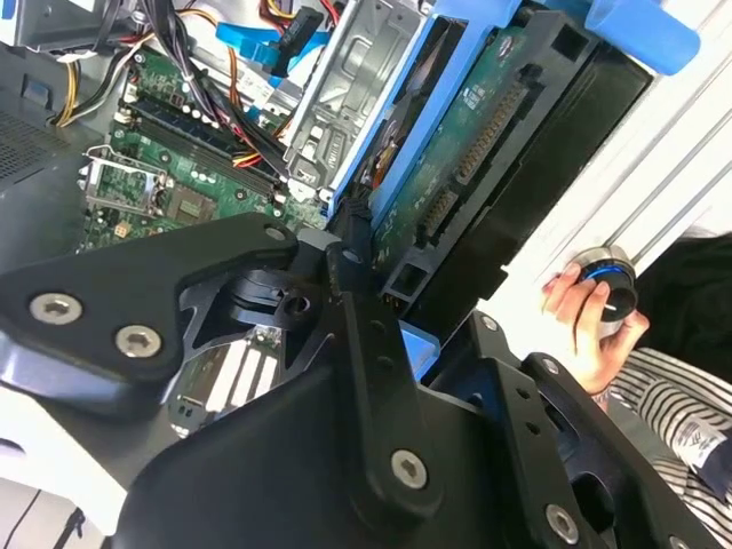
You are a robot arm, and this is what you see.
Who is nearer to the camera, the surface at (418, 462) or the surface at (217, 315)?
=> the surface at (418, 462)
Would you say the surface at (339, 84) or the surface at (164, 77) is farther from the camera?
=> the surface at (164, 77)
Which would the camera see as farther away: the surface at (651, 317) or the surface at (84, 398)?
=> the surface at (651, 317)
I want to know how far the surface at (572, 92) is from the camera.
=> 3.8 inches
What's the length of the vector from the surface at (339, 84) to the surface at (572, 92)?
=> 7.2 inches
